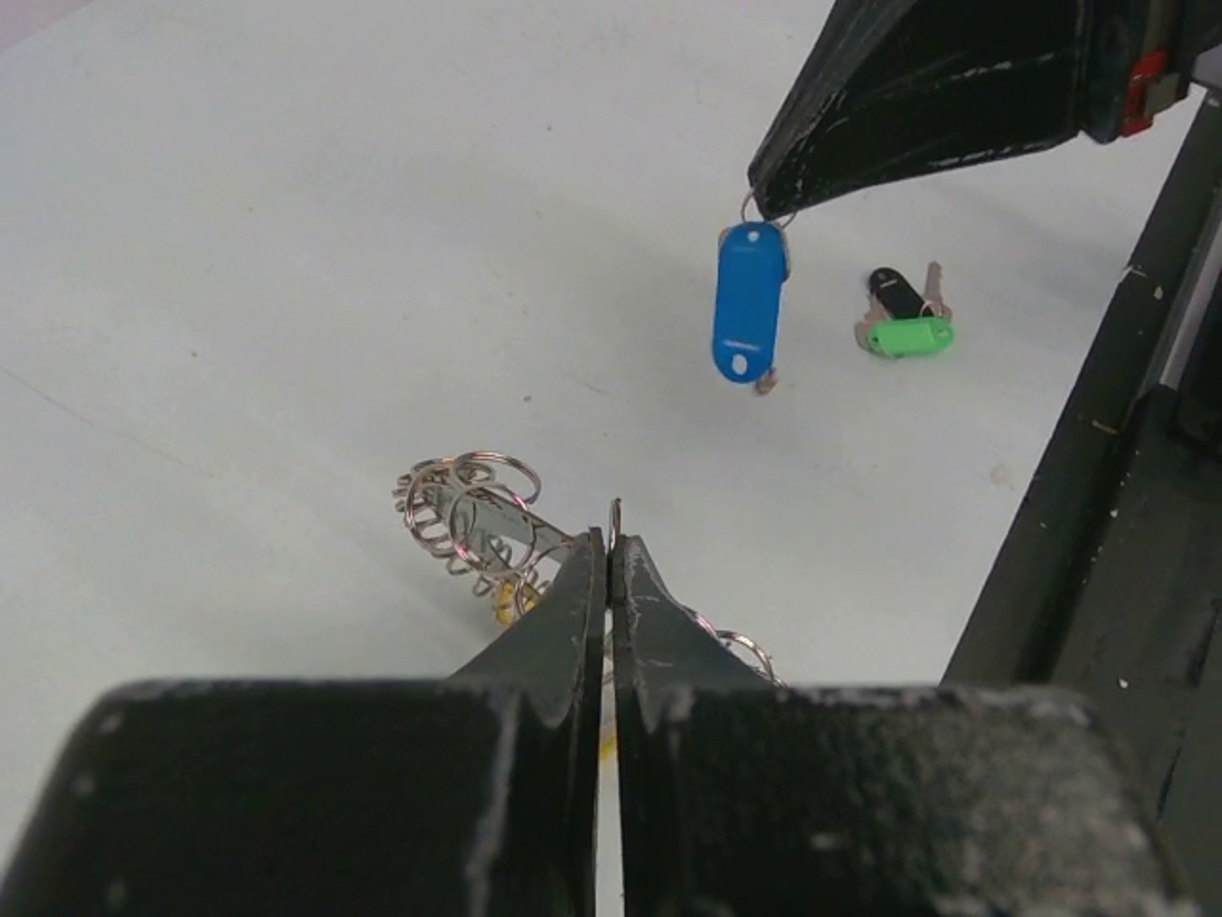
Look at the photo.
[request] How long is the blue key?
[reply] 51 millimetres.
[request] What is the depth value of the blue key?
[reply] 224 millimetres.
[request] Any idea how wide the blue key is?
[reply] 20 millimetres.
